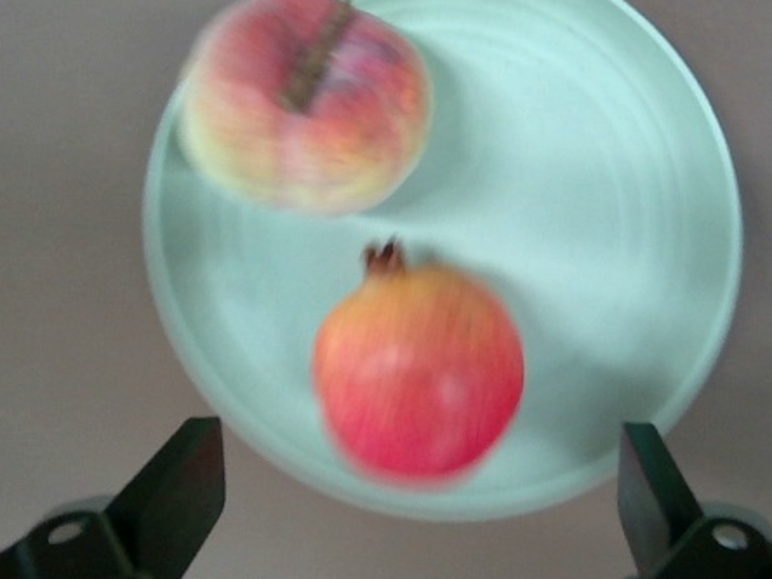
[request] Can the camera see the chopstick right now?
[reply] No
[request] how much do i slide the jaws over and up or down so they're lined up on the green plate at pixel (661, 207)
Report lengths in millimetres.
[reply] 86 mm right and 42 mm up in the gripper's frame.
